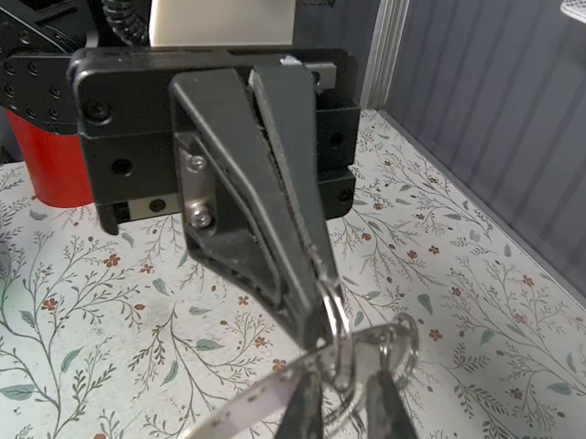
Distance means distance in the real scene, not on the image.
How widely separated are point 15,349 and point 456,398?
1.565 feet

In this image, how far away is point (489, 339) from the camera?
0.526 metres

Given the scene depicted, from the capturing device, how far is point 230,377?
0.478 m

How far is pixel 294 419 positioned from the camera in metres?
0.082

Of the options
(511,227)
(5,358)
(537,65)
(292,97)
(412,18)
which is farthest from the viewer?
(412,18)

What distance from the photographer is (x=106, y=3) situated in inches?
6.09

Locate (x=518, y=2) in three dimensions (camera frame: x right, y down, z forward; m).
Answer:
(0.362, -0.327, 0.576)

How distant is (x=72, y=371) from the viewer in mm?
475

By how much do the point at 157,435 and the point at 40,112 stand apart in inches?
12.58

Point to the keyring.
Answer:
(227,413)

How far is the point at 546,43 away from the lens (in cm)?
55.1

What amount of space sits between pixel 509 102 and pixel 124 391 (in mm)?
664

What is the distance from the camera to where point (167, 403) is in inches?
18.01

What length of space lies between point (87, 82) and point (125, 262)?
48.3cm

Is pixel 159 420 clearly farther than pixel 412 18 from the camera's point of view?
No

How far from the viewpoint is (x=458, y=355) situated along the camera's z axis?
0.507 m

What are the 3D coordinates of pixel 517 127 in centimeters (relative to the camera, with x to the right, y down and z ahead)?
(38.4, -14.6, 63.7)

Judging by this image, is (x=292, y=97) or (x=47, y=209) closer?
(x=292, y=97)
